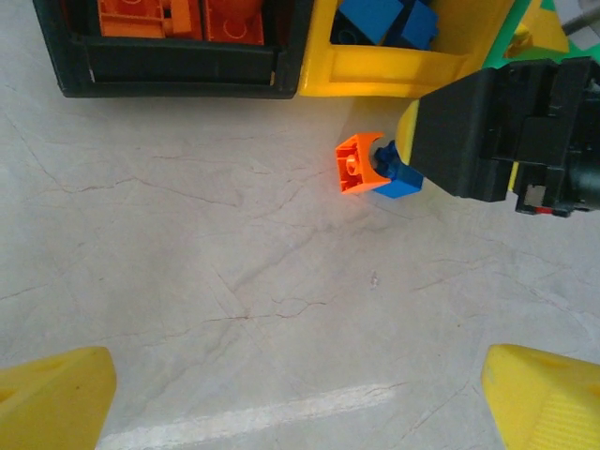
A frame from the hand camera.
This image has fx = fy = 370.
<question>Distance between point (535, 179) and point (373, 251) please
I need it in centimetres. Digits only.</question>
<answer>10.7</answer>
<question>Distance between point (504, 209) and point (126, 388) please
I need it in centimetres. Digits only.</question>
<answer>29.4</answer>
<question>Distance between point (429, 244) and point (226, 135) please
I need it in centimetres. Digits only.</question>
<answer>16.1</answer>
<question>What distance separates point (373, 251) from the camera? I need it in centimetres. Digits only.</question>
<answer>25.1</answer>
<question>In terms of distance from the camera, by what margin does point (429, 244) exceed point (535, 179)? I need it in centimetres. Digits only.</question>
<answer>9.4</answer>
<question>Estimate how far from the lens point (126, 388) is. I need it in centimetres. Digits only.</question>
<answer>19.6</answer>
